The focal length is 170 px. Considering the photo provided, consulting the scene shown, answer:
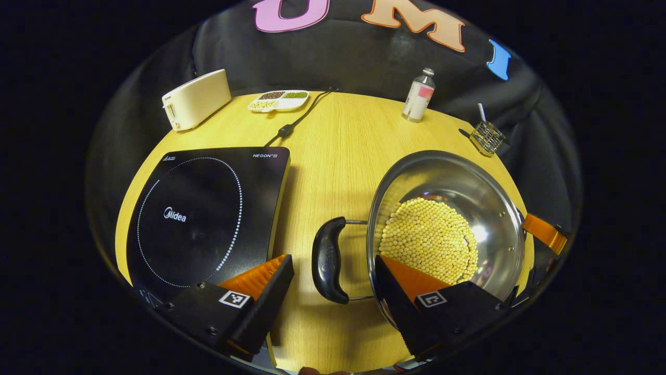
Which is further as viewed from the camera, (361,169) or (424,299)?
(361,169)

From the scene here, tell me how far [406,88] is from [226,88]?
2.027 ft

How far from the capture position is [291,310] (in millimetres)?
131

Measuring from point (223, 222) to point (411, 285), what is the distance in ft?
0.579

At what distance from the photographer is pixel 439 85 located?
0.379 metres

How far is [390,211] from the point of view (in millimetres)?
198

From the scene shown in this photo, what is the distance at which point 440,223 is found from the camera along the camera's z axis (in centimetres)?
19.5

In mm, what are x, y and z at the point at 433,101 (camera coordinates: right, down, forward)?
(379, -379, 464)

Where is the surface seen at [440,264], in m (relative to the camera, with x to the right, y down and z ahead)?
(0.136, 0.109, 0.161)

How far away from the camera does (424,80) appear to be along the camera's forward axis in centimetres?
28.4

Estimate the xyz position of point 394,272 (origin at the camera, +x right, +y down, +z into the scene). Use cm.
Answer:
(4.5, 7.0, 10.4)

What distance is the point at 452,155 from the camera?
17.7 centimetres

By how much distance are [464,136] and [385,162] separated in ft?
1.301

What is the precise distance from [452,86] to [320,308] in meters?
0.745

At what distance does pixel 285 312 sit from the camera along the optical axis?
12.8 centimetres

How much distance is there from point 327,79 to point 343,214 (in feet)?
1.744

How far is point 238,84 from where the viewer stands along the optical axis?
1.524ft

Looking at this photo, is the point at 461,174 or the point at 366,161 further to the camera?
the point at 366,161

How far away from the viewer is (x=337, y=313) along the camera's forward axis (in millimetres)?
132

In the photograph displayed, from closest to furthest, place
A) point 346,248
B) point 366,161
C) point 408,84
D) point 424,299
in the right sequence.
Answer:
point 424,299
point 346,248
point 366,161
point 408,84

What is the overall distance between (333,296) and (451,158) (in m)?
0.219

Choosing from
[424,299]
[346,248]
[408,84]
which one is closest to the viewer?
[424,299]

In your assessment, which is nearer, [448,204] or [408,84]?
[448,204]
